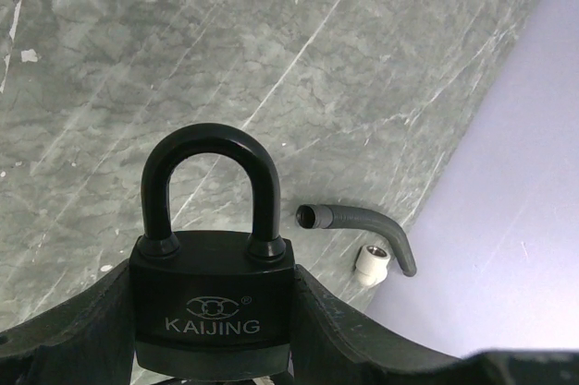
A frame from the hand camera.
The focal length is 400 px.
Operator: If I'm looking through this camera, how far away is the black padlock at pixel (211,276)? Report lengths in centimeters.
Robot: Approx. 12.1 centimeters
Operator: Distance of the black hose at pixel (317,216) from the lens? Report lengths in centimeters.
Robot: Approx. 37.9 centimeters
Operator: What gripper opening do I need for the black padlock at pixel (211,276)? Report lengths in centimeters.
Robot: Approx. 5.2 centimeters
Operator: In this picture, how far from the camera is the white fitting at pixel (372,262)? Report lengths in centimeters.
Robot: Approx. 52.6 centimeters
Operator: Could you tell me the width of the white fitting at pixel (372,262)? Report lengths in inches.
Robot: Approx. 1.7 inches
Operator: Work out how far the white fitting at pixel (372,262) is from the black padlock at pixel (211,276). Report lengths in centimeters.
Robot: Approx. 44.9 centimeters
